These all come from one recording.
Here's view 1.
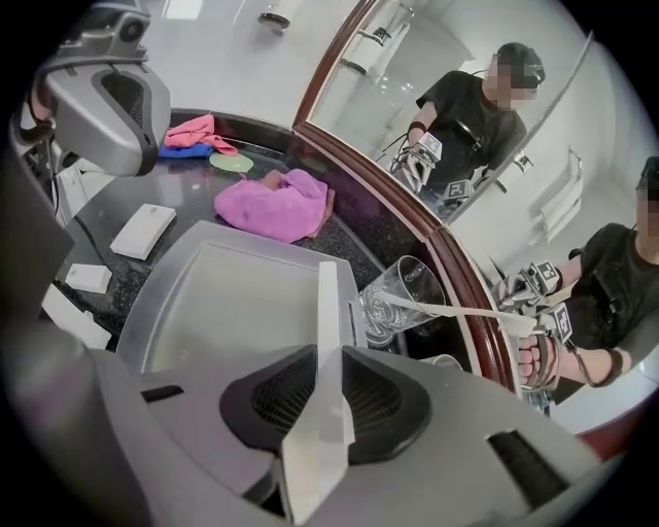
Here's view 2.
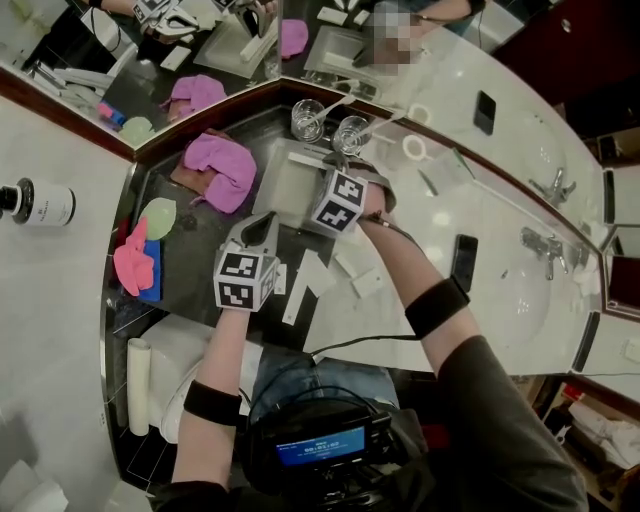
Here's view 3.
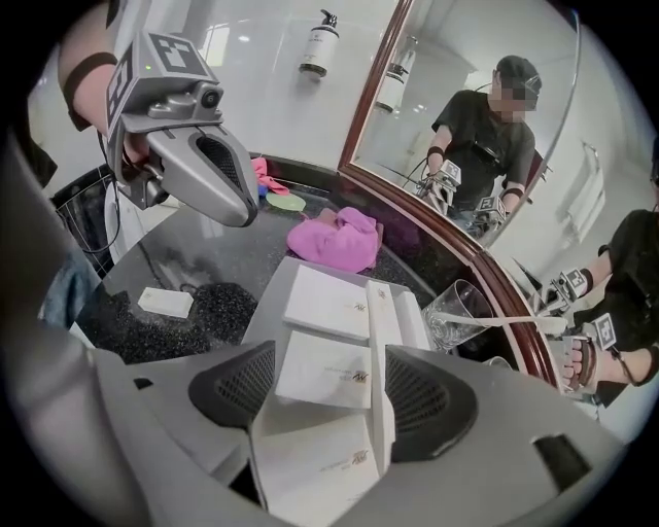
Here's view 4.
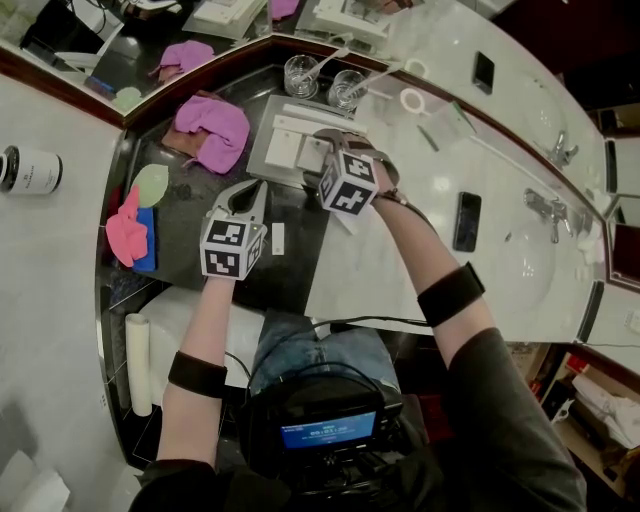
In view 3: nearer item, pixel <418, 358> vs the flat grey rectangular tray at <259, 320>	pixel <418, 358>
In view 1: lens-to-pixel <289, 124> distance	29.0 cm
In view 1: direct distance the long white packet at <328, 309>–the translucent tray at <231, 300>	8.1 cm
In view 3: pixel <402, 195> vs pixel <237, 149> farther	pixel <402, 195>
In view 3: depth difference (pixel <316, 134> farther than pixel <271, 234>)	4.5 cm
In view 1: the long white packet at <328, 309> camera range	11.9 cm
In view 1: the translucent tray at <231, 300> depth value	11.3 cm
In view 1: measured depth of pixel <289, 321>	12.5 cm
